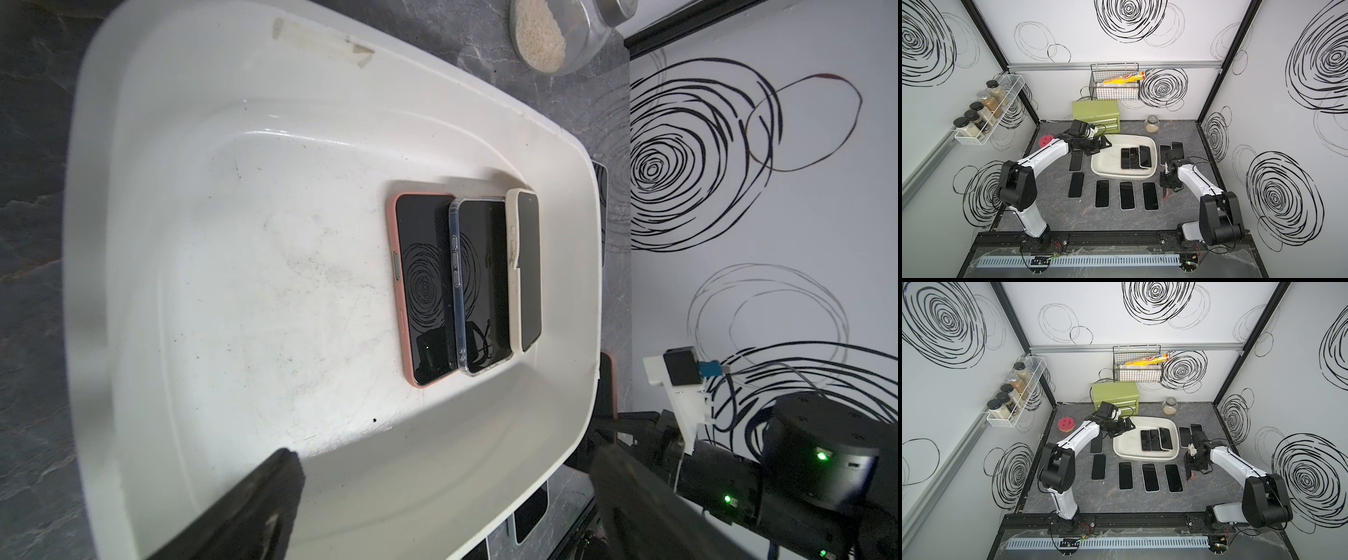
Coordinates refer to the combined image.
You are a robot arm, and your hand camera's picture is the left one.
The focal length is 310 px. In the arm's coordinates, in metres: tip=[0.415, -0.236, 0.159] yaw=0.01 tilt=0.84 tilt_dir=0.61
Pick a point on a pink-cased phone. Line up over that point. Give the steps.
Pink-cased phone: at (423, 291)
Going straight down, the gripper lands at: (294, 362)
Gap right in the picture ≈ 0.095 m
Gap up in the picture ≈ 0.039 m
Picture right, in the arm's axes = (cos(yaw), sin(yaw)) = (cos(0.01), sin(0.01)) = (1.000, 0.010)
Picture up, in the arm's axes = (-sin(yaw), cos(yaw)) = (-0.010, 1.000)
Move = gap right × picture right + gap up × picture up = 0.095 × (1.000, 0.010) + 0.039 × (-0.010, 1.000) = (0.095, 0.040) m
Goal = tip + move = (0.415, -0.236) + (0.095, 0.040) = (0.510, -0.196) m
Length of the move = √(0.095² + 0.040²) = 0.103 m
Already lined up (within 0.02 m)? 0.103 ≥ 0.02, so no
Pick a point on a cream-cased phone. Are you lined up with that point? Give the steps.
Cream-cased phone: at (526, 272)
Going straight down, the gripper lands at: (294, 362)
Gap right in the picture ≈ 0.207 m
Gap up in the picture ≈ 0.053 m
Picture right, in the arm's axes = (cos(yaw), sin(yaw)) = (cos(0.01), sin(0.01)) = (1.000, 0.010)
Picture up, in the arm's axes = (-sin(yaw), cos(yaw)) = (-0.010, 1.000)
Move = gap right × picture right + gap up × picture up = 0.207 × (1.000, 0.010) + 0.053 × (-0.010, 1.000) = (0.206, 0.055) m
Goal = tip + move = (0.415, -0.236) + (0.206, 0.055) = (0.621, -0.181) m
Length of the move = √(0.206² + 0.055²) = 0.213 m
Lined up (within 0.02 m)? 0.213 ≥ 0.02, so no
